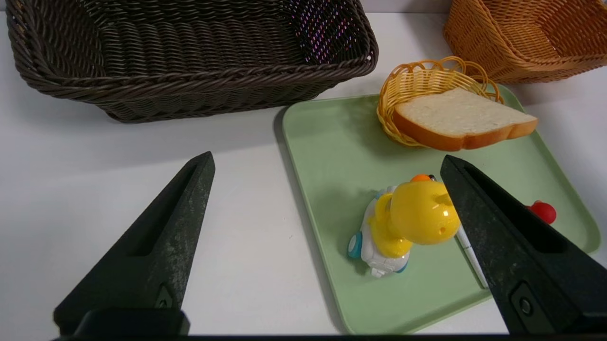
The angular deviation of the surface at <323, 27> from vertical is 12°.
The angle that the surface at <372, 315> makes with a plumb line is 89°.
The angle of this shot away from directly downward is 29°.
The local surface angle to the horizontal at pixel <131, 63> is 2°.
